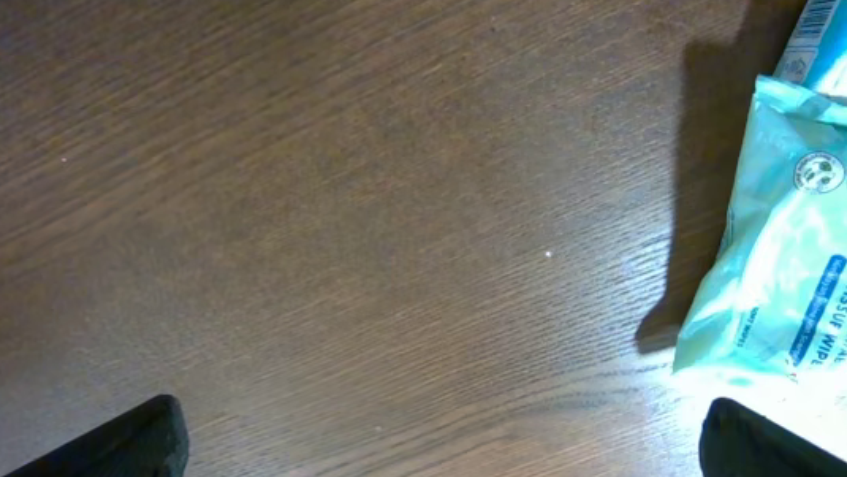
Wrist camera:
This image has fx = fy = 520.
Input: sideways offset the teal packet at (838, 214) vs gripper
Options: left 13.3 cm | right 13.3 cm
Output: right 13.3 cm
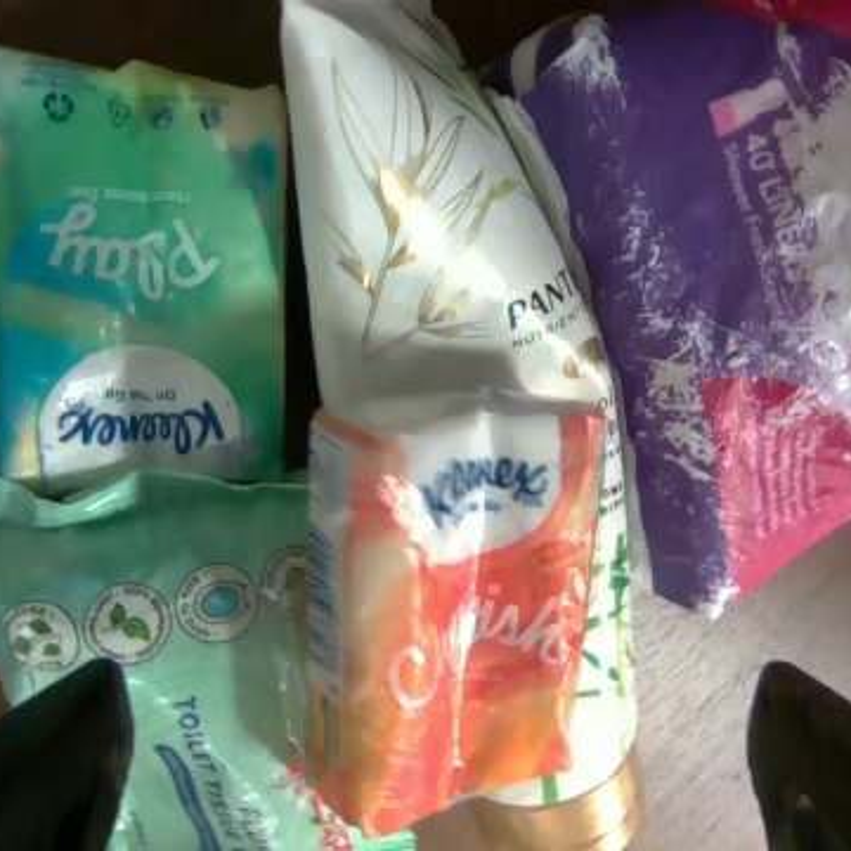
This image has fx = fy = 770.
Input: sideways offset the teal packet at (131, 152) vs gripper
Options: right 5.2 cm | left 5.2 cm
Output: left 5.2 cm
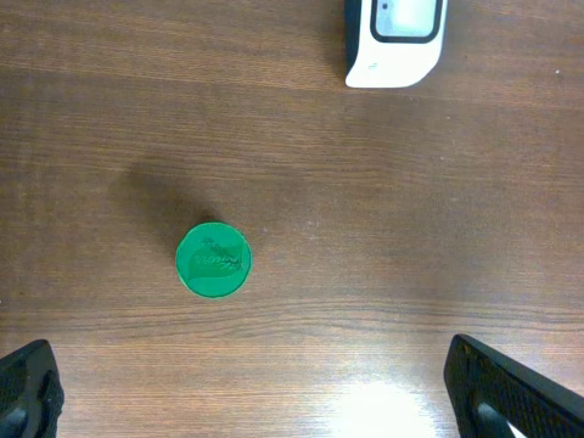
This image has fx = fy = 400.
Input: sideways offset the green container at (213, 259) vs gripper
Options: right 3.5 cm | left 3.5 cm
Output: left 3.5 cm
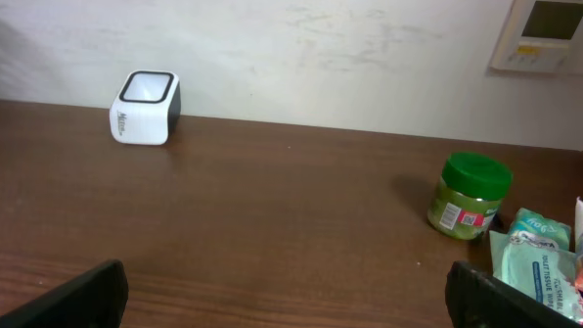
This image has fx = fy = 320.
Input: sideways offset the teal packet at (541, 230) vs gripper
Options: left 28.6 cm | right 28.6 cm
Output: right 28.6 cm
